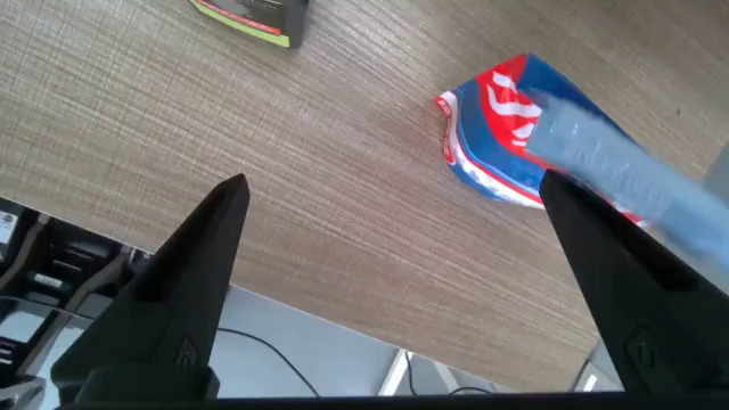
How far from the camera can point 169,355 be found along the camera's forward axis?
2.72 inches

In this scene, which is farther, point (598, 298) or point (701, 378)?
point (598, 298)

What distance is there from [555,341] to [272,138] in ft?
0.90

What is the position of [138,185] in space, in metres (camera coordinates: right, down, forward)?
(-0.134, -0.011, 0.220)

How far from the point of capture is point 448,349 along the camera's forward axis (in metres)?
0.28

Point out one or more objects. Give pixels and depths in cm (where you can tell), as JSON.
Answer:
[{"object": "counter", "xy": [228, 136], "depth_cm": 22.5}, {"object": "bottle", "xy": [256, 17]}, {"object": "packet", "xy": [500, 136]}]

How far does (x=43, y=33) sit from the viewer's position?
0.20m

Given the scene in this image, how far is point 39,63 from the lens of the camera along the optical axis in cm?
19.8

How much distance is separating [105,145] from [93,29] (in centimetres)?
6.2

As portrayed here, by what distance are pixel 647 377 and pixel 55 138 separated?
0.903 feet

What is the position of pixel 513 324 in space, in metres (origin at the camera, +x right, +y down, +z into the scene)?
(0.117, 0.095, 0.294)

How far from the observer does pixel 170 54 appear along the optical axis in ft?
0.69

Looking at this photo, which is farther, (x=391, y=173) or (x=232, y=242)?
(x=391, y=173)

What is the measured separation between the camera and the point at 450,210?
0.870ft

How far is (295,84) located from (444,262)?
15.9 cm

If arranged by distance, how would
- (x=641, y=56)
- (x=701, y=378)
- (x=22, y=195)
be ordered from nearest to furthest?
(x=701, y=378), (x=22, y=195), (x=641, y=56)

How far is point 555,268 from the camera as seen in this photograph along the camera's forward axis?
0.961 ft

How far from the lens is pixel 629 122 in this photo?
283mm
